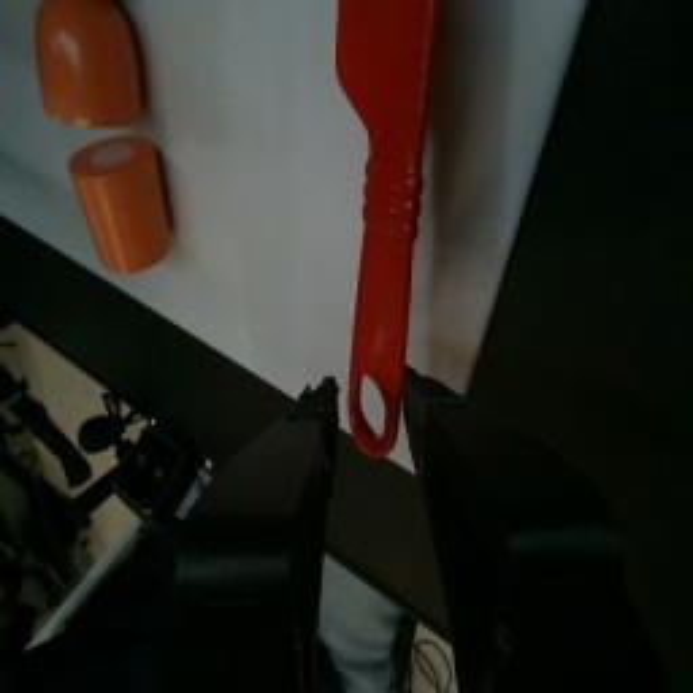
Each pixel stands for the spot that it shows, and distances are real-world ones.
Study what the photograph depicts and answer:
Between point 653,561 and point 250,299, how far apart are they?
0.621 feet

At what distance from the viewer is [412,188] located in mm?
116

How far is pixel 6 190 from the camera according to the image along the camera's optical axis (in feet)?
1.019

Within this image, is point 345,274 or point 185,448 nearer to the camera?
point 345,274

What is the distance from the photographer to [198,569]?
0.234ft

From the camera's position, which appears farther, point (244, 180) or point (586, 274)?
point (244, 180)

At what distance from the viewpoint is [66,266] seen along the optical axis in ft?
1.013

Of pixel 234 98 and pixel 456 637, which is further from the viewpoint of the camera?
pixel 234 98

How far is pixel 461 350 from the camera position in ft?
0.535

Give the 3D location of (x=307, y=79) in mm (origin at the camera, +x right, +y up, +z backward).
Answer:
(-15, 71, -151)

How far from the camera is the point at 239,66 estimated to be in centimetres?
16.3

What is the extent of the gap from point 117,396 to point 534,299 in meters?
0.315

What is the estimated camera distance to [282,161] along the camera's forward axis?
17.1 centimetres

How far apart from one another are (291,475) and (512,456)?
0.045m

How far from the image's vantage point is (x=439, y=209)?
0.145 m

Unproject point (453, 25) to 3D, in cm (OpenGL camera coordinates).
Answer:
(3.0, 6.9, -12.1)

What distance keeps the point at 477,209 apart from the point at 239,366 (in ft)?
0.504

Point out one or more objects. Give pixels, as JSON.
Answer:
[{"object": "knife", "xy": [385, 190]}]
